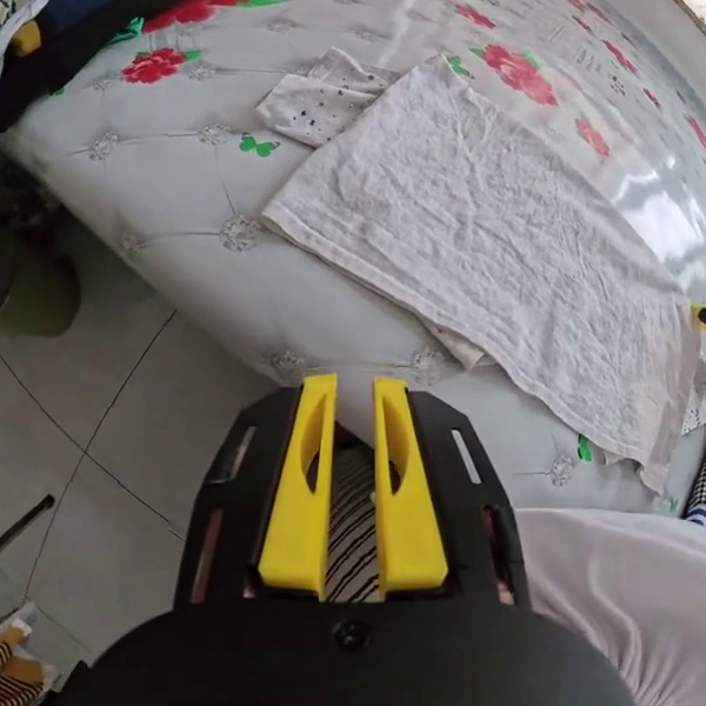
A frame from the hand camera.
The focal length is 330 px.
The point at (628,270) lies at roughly 15.0 in from the camera.
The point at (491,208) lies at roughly 13.3 in from the camera.
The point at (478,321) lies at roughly 12.0 in from the camera.
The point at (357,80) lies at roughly 13.2 in from the camera.
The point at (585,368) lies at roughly 13.2 in from the camera.
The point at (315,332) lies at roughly 11.0 in from the camera.
